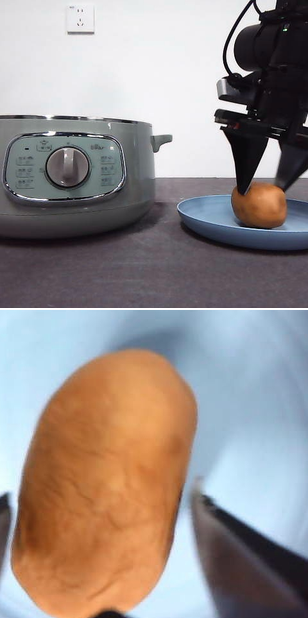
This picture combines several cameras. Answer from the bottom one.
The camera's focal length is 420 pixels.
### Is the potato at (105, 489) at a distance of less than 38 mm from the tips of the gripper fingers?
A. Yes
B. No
A

